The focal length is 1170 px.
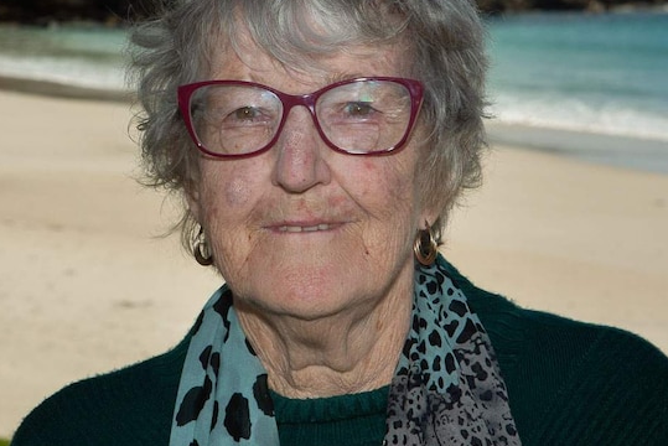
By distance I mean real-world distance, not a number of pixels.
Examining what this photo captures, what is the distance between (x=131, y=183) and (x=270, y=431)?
12.9m

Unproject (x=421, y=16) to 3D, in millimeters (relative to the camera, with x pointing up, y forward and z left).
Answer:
(353, 2016, -150)

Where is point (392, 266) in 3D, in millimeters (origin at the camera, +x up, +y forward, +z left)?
(-78, 2088, -103)

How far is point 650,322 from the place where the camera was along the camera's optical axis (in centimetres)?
940

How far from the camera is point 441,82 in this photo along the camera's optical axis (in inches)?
82.6

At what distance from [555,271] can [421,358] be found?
896 centimetres

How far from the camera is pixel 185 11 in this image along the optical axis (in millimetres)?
2089

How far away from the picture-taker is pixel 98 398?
2.15 metres

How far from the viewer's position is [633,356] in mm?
2071

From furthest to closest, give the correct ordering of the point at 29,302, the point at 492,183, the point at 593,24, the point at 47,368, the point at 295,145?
the point at 593,24 > the point at 492,183 > the point at 29,302 > the point at 47,368 > the point at 295,145

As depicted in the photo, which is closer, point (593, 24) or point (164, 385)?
point (164, 385)

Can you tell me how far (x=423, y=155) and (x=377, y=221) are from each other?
160 mm

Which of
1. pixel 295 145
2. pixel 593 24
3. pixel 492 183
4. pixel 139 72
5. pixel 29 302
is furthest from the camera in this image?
pixel 593 24

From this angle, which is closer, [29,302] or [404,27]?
[404,27]

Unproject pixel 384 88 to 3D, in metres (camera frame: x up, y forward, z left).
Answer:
(0.23, 2.01, -0.09)

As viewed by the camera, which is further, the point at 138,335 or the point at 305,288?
the point at 138,335

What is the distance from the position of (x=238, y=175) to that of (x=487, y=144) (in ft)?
1.90

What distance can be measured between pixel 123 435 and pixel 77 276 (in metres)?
7.78

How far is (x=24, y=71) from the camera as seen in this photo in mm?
27904

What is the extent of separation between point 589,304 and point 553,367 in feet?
26.0

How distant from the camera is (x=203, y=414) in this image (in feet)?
6.79

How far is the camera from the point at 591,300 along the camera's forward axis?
9.97m

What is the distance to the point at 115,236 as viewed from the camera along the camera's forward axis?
11.4 meters
